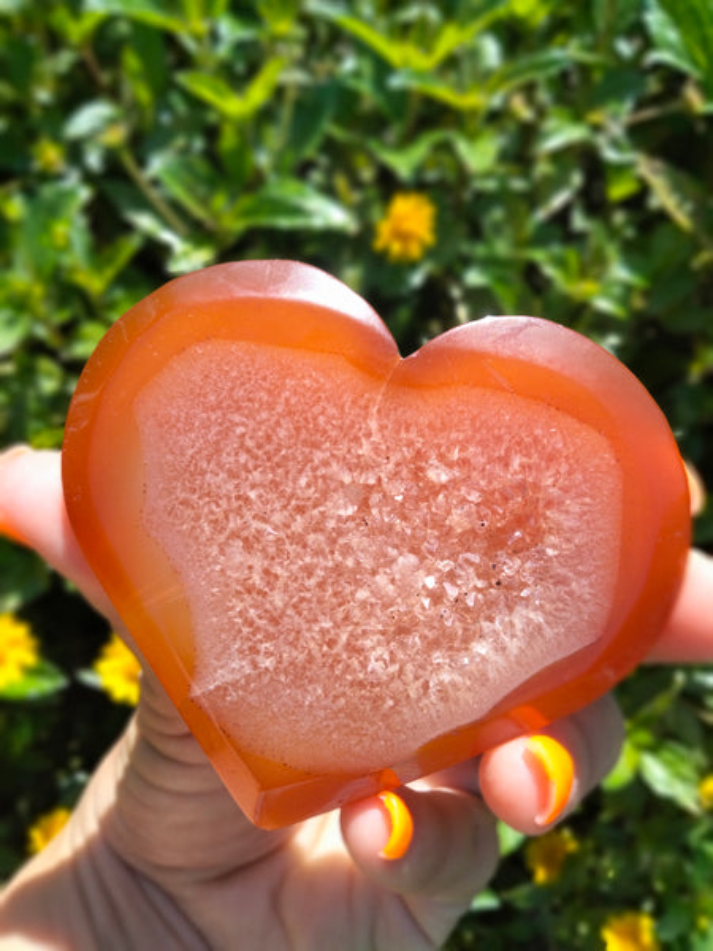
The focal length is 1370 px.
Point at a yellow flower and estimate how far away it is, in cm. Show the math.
Position in the image: (119, 671)
Endpoints: (110, 637), (132, 706)
Span in pixels = sqrt((132 - 110)^2 + (706 - 637)^2) = 72 px
Actual span ≈ 2.8 cm
Distance = focal length * actual span / span in pixels = 1370 * 2.8 / 72 = 53.3 cm
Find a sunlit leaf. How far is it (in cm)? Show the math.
Position in the image: (233, 94)
Endpoints: (187, 91), (276, 86)
Span in pixels = sqrt((276 - 187)^2 + (91 - 86)^2) = 89 px
Actual span ≈ 3.5 cm
Distance = focal length * actual span / span in pixels = 1370 * 3.5 / 89 = 53.9 cm
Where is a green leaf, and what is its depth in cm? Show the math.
Position in the image: (290, 210)
Endpoints: (233, 206), (350, 213)
Span in pixels = sqrt((350 - 233)^2 + (213 - 206)^2) = 117 px
Actual span ≈ 4.7 cm
Distance = focal length * actual span / span in pixels = 1370 * 4.7 / 117 = 55.0 cm
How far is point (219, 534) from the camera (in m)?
0.38
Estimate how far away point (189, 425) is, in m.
0.38
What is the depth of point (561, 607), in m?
0.38
